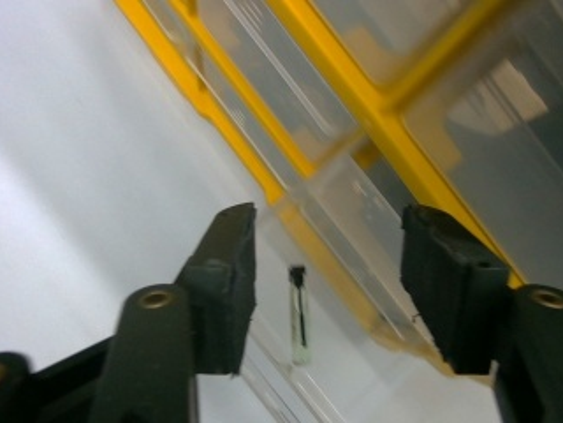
Distance of the point at [92, 122] from the lens? Use a full sentence. Answer: From where the picture was taken, the point at [92, 122] is about 32.7 cm away.
From where the camera stands, is the point at [444, 163] or the point at [440, 376] closer? Use a full sentence. Answer: Depth-wise, of the point at [444, 163] and the point at [440, 376], the nearer is the point at [444, 163].
i need the depth for the point at [106, 126]
Use a full sentence. Answer: The depth of the point at [106, 126] is 32.8 cm.
what depth is the point at [226, 117] at
Use a full sentence. Answer: The camera is separated from the point at [226, 117] by 31.5 cm.
How far into the scene is the point at [259, 371], counting from the camera? Use a full sentence. Answer: The camera's distance to the point at [259, 371] comes out to 31.4 cm.
Estimate the distance between the camera and the point at [27, 274]. Use a full sentence. Answer: The point at [27, 274] is at a depth of 30.2 cm.
